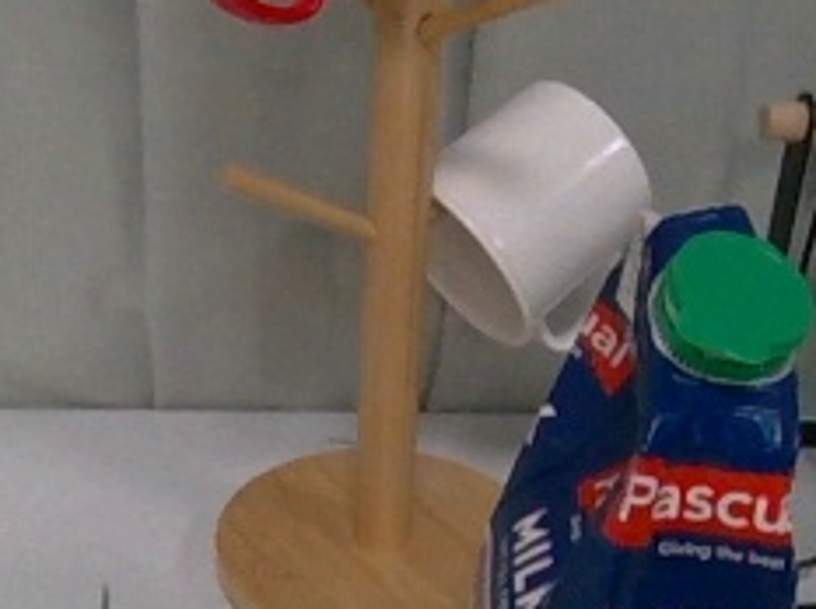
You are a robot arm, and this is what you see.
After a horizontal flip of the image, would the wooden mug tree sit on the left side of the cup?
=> no
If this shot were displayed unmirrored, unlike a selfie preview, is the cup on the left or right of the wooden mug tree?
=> right
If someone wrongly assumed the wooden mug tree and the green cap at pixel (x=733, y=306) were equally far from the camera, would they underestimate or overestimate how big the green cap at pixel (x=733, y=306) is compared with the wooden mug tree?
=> overestimate
